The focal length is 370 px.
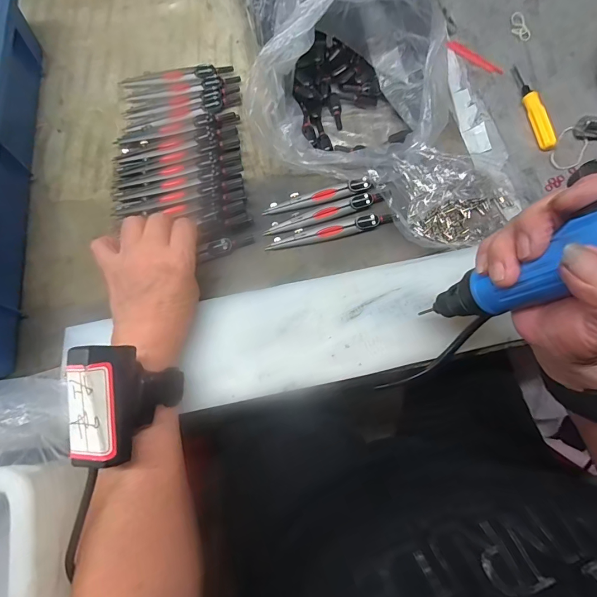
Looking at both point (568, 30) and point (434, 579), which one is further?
point (568, 30)

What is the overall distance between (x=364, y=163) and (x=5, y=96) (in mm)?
350

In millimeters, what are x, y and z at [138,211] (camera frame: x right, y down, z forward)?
(-157, -85, 358)

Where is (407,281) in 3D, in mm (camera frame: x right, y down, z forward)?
(102, -16, 338)

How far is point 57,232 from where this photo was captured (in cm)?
36.7

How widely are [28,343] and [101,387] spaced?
0.550ft

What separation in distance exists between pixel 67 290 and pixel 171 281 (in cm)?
14.6

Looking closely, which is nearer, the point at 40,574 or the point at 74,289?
the point at 40,574

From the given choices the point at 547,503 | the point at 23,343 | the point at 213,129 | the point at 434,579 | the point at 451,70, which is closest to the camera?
the point at 434,579

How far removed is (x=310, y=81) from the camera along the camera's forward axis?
1.305 feet

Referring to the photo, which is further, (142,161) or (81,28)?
(81,28)

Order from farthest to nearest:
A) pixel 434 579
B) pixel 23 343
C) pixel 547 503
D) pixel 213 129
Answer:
pixel 213 129 → pixel 23 343 → pixel 547 503 → pixel 434 579

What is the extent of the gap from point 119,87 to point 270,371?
37.6 cm

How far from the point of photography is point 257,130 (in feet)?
1.198

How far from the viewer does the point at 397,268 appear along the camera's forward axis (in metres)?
0.341

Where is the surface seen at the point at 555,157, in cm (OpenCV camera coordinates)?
(27.9, -15.3, 38.9)

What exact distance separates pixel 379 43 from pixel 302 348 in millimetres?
331

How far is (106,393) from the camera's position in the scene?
21.8 centimetres

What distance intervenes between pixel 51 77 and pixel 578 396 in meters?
0.608

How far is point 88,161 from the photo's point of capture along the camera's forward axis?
1.294 ft

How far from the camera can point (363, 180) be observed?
365 millimetres

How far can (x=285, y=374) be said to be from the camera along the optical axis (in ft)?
1.034

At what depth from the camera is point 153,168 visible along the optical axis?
371mm
